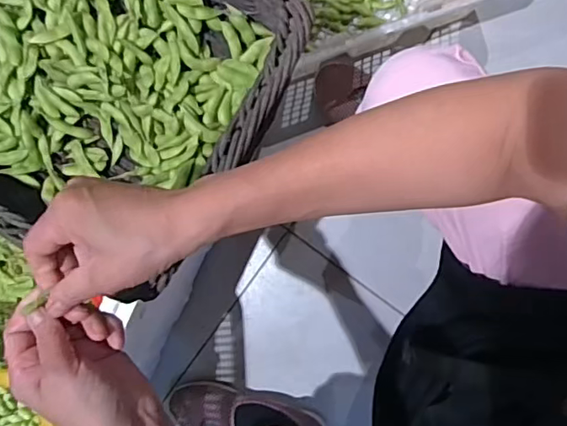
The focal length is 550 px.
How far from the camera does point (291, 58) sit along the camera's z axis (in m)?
0.437

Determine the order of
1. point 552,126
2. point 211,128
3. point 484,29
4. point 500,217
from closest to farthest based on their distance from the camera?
point 552,126, point 500,217, point 211,128, point 484,29

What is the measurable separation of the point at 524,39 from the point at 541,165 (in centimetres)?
61.3

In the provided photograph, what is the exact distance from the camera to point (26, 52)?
0.515 m

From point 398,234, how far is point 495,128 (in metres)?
0.541

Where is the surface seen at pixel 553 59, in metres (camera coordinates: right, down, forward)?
(0.392, -0.221, 0.801)

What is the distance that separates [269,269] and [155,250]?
0.512 meters

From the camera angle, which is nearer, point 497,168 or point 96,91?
point 497,168

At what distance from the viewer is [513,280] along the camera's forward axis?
1.410 ft

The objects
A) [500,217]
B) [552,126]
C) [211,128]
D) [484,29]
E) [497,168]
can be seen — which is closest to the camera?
[552,126]

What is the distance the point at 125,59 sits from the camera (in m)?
0.508

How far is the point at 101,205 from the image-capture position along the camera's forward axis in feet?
1.094

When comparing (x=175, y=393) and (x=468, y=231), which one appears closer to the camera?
(x=468, y=231)

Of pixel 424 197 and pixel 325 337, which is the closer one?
pixel 424 197

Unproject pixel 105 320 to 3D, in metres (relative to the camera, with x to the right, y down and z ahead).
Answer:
(-0.124, 0.076, 0.380)

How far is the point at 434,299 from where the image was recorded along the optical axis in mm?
586

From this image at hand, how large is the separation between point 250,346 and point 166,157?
422 mm

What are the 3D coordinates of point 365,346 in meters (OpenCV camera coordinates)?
(0.125, 0.205, 0.824)

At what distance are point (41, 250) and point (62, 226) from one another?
2.7 centimetres

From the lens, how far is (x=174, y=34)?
1.682ft

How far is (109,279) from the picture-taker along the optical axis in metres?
0.338

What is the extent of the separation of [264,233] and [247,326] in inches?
5.75

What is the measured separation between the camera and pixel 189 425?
2.672 feet
